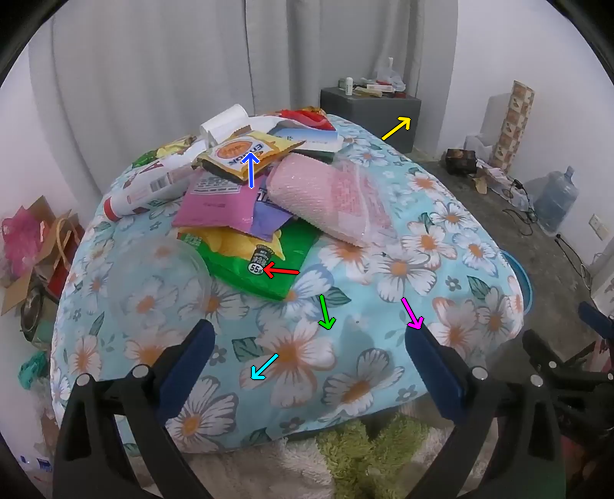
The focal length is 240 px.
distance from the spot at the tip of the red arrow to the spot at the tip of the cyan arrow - 3.1 inches.
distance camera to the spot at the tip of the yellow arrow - 46.8 inches.
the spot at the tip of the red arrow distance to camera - 6.8 inches.
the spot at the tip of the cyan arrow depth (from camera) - 5.5 inches.
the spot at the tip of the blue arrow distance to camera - 9.0 inches.
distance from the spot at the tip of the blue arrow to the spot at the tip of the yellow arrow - 55.1 inches.
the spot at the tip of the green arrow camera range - 6.2 inches.
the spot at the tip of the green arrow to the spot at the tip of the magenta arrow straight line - 2.8 inches.
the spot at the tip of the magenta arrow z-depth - 3.8 inches.
